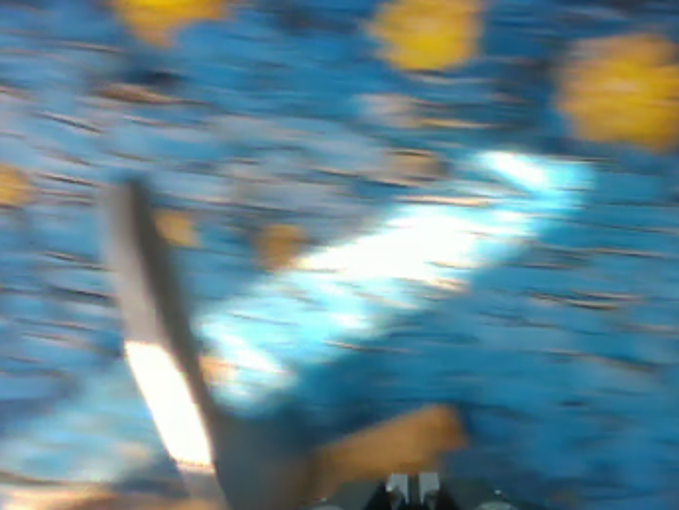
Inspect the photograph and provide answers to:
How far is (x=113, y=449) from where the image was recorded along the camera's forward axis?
0.44 meters

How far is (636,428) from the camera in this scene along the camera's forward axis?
1.391 ft

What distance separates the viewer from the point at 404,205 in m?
0.42

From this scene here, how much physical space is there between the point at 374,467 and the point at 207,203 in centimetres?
14.9

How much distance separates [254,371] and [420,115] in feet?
0.48

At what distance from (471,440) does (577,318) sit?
0.258 feet

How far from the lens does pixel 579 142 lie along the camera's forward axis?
419 mm

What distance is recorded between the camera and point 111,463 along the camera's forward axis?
1.434ft

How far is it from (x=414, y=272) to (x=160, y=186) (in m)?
0.13

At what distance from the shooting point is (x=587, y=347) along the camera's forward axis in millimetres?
423

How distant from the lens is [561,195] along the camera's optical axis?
421mm

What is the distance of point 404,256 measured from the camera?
16.77 inches

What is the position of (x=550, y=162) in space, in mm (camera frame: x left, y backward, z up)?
(-101, -420, 45)

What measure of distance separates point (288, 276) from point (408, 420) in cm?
9.0

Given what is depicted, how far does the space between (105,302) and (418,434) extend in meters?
0.16

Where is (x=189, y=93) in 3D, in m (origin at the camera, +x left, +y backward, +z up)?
(0.070, -0.427, 0.076)

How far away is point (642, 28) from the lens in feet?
1.36

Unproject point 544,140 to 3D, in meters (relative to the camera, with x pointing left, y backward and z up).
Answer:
(-0.098, -0.420, 0.055)
